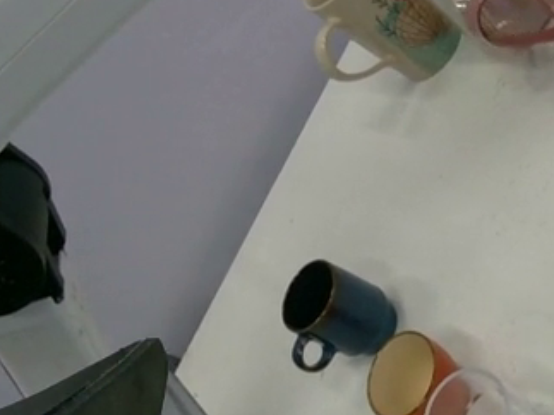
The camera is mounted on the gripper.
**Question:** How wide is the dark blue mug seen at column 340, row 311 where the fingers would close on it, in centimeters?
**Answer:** 8.6

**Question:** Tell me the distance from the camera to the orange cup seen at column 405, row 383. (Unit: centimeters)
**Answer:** 46.2

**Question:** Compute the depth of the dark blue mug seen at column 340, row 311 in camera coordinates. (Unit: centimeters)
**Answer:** 52.4

